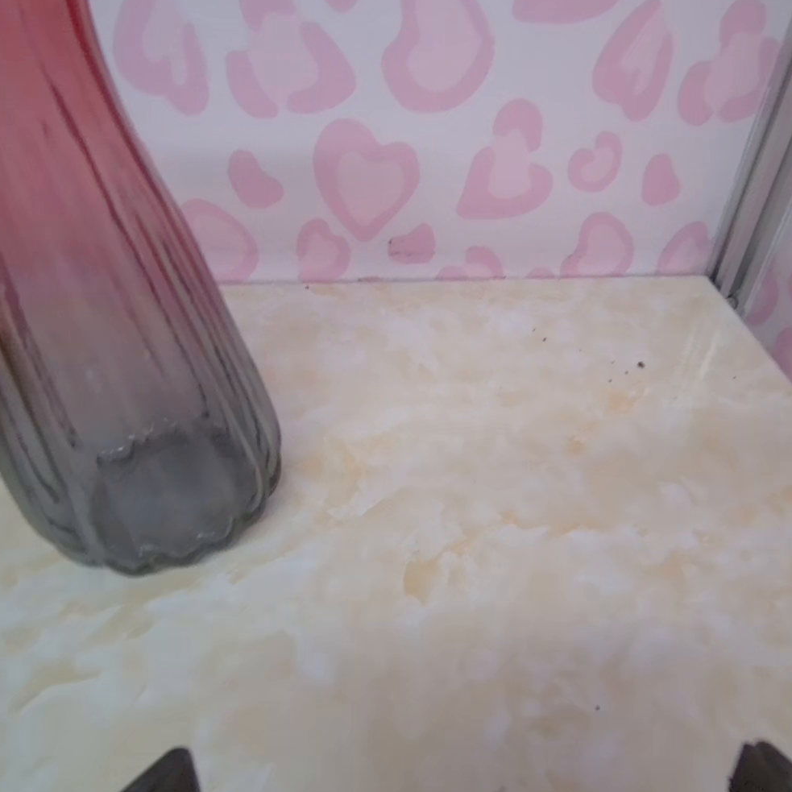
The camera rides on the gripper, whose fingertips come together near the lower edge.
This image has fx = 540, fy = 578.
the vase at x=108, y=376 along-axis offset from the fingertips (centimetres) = 11
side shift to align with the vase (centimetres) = 11 left
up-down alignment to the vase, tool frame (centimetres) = 3 up
